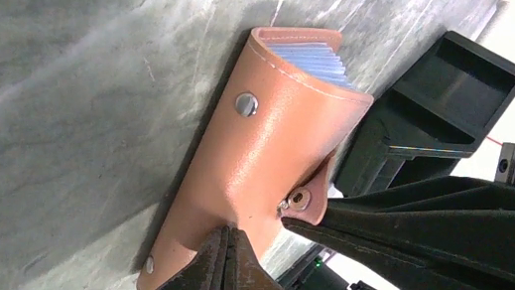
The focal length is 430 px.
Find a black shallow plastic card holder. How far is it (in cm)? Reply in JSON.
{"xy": [429, 122], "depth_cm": 31.4}
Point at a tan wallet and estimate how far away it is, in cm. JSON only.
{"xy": [285, 115], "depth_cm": 12.5}
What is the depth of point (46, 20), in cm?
7.3
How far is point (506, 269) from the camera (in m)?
0.123
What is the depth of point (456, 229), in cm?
13.5
